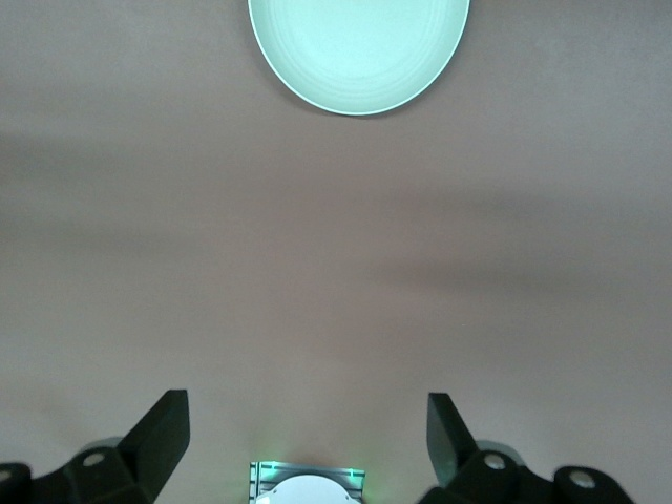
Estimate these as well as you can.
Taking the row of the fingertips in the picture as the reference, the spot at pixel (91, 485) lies below it.
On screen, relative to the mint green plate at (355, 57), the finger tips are lower.
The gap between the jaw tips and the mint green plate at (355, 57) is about 40 cm.
